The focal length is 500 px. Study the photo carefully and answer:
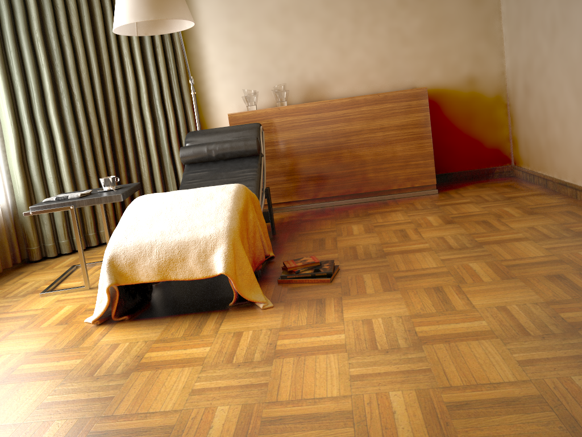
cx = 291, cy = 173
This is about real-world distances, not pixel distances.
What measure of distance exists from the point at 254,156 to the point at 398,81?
171 cm

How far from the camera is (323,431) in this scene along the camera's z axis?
4.44 ft

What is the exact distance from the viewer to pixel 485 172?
181 inches

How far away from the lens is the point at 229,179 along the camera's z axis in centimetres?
344

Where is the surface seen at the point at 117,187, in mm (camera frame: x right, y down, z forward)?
(-1098, 90, 3173)

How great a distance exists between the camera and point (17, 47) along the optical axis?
3.64 m

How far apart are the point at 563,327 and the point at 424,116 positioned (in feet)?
8.59

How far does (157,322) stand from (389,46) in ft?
10.7

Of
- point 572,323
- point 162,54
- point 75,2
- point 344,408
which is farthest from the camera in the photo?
point 162,54

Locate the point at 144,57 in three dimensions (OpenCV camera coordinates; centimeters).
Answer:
(-124, -98, 426)

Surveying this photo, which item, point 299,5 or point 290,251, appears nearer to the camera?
point 290,251

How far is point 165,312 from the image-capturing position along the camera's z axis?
237 centimetres

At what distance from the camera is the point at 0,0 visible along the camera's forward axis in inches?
138

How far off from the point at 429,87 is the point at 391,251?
86.9 inches

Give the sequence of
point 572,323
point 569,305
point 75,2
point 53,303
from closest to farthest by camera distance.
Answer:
point 572,323
point 569,305
point 53,303
point 75,2

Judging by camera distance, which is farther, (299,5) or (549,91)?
(299,5)

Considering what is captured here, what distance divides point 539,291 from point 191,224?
1.52m

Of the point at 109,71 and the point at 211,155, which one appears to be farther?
the point at 109,71

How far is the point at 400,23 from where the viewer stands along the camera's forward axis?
4484 mm

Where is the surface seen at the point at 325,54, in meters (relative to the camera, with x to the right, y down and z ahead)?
(0.32, -1.07, 4.56)

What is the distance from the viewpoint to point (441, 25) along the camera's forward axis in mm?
4463

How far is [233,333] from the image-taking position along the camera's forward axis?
2041 mm

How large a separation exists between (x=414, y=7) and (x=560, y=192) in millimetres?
1995
